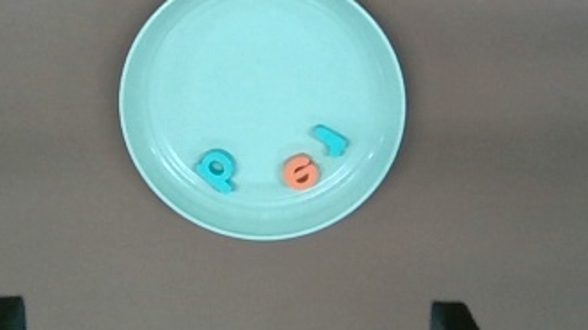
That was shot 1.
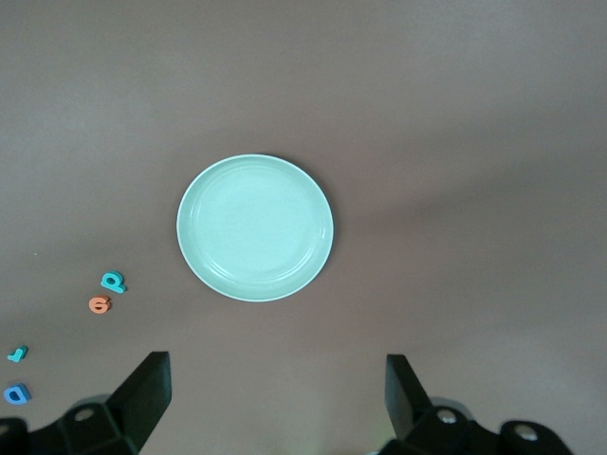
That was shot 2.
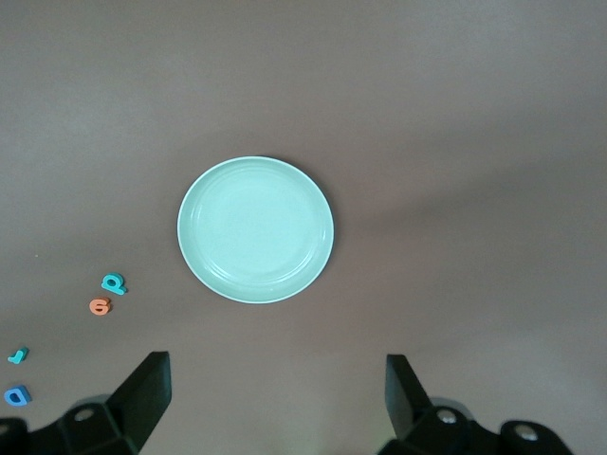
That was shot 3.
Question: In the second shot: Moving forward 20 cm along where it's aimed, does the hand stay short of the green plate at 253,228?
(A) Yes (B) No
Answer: A

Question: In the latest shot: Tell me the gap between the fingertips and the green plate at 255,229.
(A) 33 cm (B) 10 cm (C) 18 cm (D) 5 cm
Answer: A

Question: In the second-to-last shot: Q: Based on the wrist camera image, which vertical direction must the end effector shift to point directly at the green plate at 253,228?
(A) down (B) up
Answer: B

